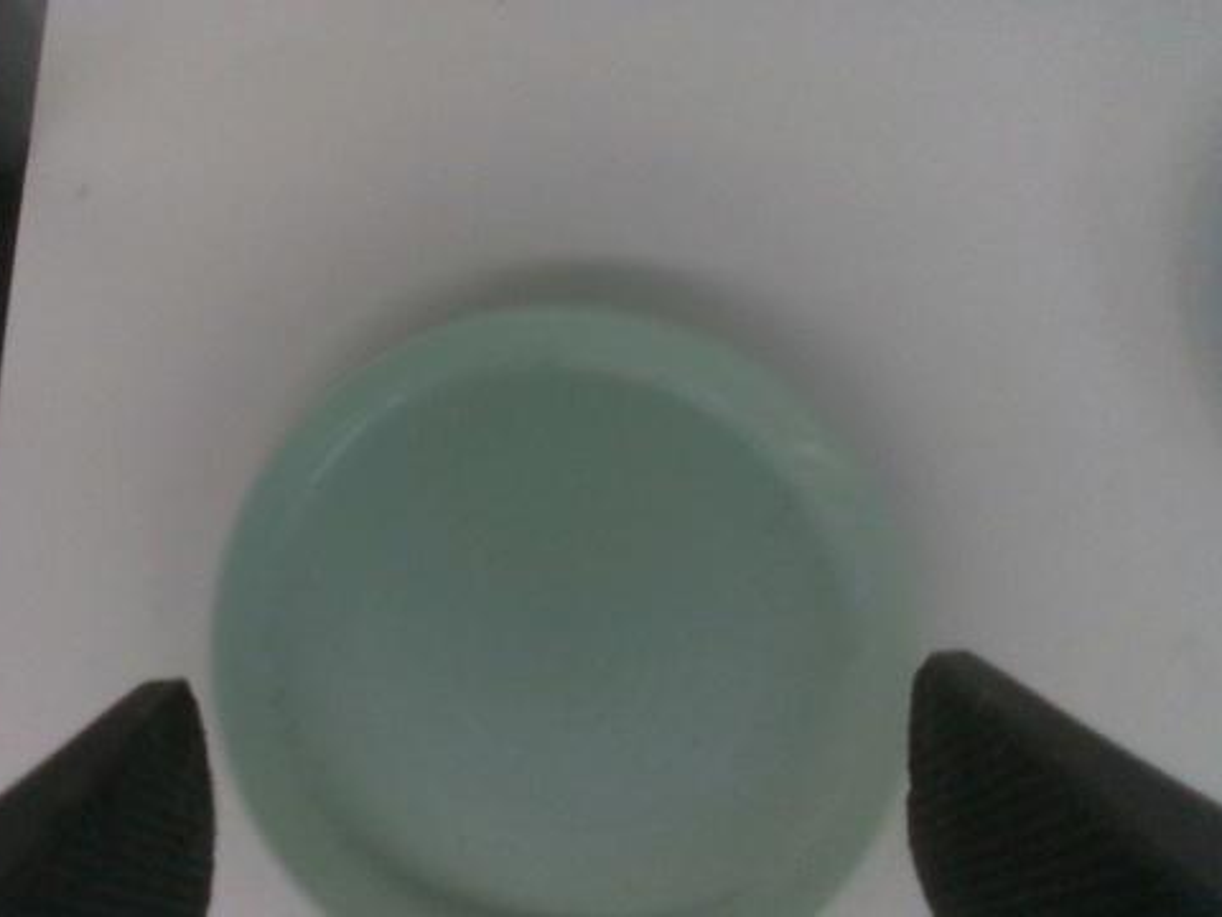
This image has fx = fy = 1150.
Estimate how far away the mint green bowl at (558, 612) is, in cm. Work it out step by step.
True size ≈ 18.9 cm
Edge pixels: (215, 611), (915, 611)
Apparent size = 915 − 215 = 700 px
Distance = focal length × true size ÷ apparent size = 1150 × 18.9 ÷ 700 = 31.1 cm
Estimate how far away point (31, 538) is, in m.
0.321
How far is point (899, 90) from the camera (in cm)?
33.9
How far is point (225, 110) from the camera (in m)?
0.342
